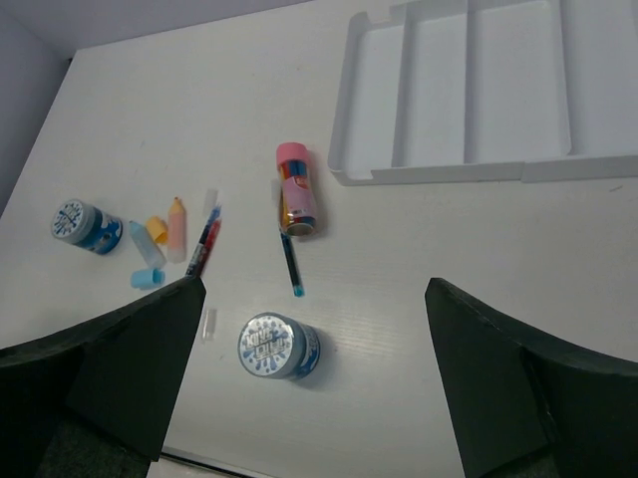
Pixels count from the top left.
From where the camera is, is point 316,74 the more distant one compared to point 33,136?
No
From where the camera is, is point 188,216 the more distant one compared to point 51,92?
No
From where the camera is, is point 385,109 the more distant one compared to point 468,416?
Yes
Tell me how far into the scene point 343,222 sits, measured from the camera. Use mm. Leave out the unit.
485
